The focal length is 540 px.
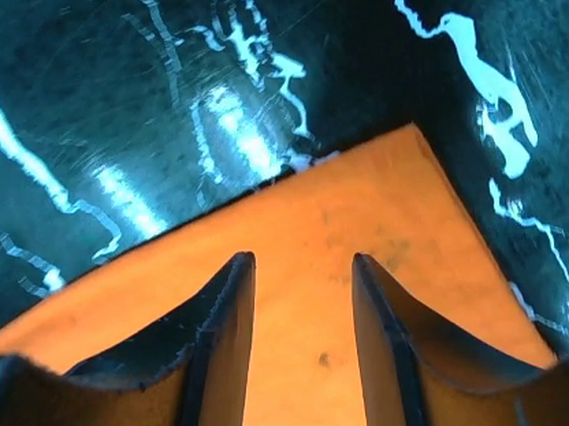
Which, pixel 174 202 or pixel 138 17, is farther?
pixel 174 202

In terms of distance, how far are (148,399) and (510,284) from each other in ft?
0.499

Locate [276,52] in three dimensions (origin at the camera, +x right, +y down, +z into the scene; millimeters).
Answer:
(-2, -45, 149)

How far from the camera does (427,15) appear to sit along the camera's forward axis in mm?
137

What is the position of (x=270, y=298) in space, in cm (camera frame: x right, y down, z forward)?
(-0.5, 3.1, 19.6)

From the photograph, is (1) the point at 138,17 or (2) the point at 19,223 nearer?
(1) the point at 138,17

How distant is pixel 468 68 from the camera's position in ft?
0.466

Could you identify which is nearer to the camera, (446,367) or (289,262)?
(446,367)

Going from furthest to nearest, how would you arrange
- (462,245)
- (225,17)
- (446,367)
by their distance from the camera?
(462,245), (225,17), (446,367)

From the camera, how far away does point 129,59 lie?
0.159m

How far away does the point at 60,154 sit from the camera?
0.181 meters

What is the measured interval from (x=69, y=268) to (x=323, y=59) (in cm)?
12.8

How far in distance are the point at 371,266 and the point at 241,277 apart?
0.106ft

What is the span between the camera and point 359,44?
14.4cm

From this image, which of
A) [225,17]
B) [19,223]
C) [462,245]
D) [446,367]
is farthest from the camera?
[19,223]

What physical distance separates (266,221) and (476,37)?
8.6 centimetres

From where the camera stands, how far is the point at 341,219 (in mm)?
174

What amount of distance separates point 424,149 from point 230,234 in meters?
0.071

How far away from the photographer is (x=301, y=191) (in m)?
0.172

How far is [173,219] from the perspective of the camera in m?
0.187

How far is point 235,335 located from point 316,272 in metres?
0.077

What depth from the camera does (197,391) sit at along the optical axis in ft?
0.246

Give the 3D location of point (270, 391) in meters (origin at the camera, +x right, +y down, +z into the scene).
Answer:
(-0.006, 0.073, 0.223)
